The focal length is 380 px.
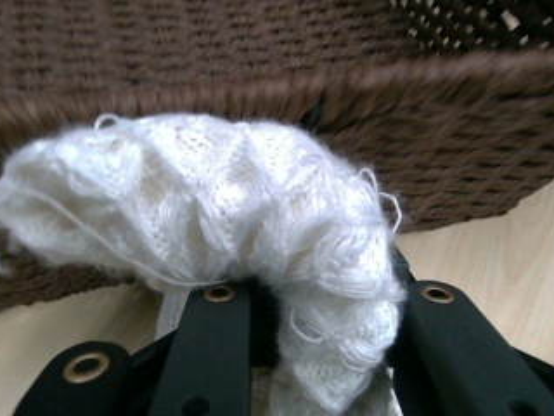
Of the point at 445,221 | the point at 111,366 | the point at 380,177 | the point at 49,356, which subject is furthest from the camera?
the point at 445,221

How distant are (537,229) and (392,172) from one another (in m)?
0.13

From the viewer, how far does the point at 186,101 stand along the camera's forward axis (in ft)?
0.21

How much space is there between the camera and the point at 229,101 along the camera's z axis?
0.07 meters

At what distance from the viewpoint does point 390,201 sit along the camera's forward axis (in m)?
0.15

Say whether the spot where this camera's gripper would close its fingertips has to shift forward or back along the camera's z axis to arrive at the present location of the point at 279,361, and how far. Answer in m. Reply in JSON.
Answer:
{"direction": "back", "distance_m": 0.040}

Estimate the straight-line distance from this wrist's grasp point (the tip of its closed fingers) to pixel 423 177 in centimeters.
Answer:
5.7

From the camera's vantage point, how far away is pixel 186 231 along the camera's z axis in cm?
6.3

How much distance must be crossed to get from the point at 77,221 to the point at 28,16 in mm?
239

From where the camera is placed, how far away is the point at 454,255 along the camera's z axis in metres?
0.20

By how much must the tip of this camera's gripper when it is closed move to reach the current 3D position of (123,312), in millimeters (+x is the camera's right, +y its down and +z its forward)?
(-76, 39, 52)

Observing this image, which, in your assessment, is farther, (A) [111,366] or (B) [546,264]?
(B) [546,264]

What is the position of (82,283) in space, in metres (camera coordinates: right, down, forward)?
(-0.083, 0.032, 0.158)

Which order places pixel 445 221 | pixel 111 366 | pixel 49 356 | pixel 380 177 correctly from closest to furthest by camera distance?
pixel 111 366 → pixel 380 177 → pixel 49 356 → pixel 445 221

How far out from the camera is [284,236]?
0.06 metres

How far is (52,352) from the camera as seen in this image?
155 mm

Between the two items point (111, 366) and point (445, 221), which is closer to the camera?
point (111, 366)

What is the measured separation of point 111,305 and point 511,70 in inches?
6.71

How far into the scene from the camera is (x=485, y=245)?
20.1cm

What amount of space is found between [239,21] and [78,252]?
0.741 ft

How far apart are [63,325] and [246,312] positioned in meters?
0.13

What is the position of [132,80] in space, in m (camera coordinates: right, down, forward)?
(-0.085, -0.074, 0.218)

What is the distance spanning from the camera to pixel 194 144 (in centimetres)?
6.1

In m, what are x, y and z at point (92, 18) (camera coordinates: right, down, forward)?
(-0.117, -0.120, 0.235)

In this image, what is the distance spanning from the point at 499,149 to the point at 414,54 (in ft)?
0.49

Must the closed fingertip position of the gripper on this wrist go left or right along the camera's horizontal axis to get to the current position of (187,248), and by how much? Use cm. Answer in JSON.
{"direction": "left", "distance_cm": 2.4}
